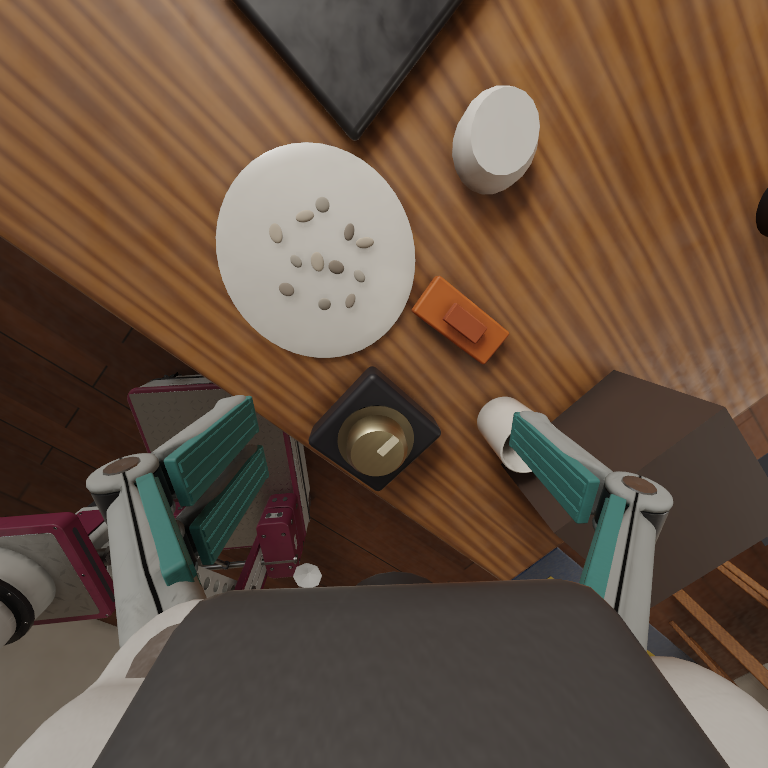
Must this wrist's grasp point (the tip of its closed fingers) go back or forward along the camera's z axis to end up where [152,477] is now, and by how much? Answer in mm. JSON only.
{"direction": "back", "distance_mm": 60}

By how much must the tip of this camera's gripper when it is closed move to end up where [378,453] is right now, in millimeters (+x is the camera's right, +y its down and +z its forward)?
(-9, 71, 237)

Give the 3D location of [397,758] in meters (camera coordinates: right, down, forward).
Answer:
(0.001, 0.017, 0.013)

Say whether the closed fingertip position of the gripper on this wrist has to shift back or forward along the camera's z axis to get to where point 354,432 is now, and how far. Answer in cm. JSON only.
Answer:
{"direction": "forward", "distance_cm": 23.6}

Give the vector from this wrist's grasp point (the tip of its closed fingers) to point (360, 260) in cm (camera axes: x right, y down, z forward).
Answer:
(-3.2, -18.9, 23.0)

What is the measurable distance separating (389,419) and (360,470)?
0.267ft

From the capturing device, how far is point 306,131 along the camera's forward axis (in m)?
0.318

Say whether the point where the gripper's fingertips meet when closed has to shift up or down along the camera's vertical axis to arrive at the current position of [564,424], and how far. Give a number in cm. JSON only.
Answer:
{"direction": "down", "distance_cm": 4.6}

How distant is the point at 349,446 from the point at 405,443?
0.253 ft

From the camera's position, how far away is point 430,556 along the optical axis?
66.28 inches

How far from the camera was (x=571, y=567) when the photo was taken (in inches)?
70.43

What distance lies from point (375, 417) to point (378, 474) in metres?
0.081

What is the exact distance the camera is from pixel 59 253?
1.115 feet

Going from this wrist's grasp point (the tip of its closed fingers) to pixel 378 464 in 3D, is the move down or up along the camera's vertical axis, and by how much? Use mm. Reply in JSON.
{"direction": "down", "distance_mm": 88}

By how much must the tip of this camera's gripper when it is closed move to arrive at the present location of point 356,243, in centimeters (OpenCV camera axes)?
(-3.7, -20.6, 21.9)

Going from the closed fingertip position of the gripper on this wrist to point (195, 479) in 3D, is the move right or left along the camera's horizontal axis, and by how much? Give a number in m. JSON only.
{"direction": "left", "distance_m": 0.061}

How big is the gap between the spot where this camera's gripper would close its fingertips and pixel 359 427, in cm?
24.3

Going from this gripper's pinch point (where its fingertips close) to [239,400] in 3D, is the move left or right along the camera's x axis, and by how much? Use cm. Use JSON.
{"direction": "left", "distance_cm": 6.3}

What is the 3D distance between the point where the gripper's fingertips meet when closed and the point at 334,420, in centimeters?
27.0

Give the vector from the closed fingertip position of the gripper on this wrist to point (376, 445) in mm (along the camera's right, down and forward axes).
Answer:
(-11, 59, 233)
